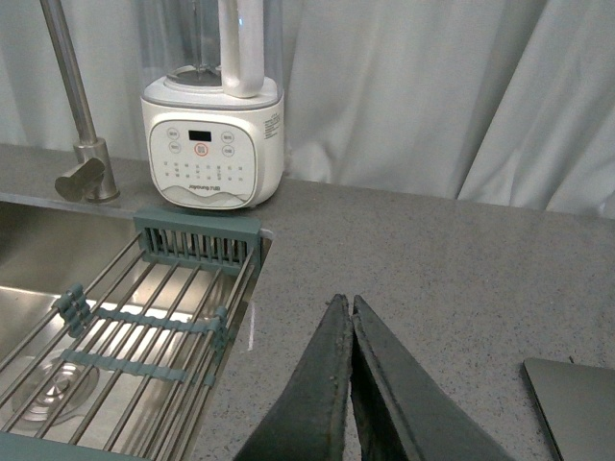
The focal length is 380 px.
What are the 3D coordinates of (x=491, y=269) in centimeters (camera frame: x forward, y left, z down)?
(52.6, -25.4, 4.6)

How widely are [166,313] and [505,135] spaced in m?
0.59

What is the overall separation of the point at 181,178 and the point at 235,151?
9.0 cm

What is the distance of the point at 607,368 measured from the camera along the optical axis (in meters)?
0.40

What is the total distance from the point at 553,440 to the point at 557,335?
0.473 ft

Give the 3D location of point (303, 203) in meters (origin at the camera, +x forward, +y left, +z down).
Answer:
(0.644, 0.007, -0.055)

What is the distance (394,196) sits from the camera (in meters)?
0.69

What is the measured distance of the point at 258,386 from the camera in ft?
1.15

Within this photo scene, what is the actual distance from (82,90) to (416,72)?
488 mm

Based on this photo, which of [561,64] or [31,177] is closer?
[561,64]

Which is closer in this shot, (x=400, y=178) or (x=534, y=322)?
(x=534, y=322)

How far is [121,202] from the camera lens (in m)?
0.60

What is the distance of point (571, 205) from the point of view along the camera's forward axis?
673mm

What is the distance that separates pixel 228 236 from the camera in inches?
22.33

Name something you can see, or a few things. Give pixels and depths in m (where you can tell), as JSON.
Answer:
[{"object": "tap", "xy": [81, 154], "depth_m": 0.558}, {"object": "wire rack", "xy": [135, 337]}, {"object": "white blender", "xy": [212, 145], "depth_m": 0.511}, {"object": "sink", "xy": [58, 287]}]

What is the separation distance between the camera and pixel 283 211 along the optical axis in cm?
61.5

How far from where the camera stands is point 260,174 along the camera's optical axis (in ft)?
1.81

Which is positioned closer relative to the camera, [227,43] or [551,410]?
[551,410]
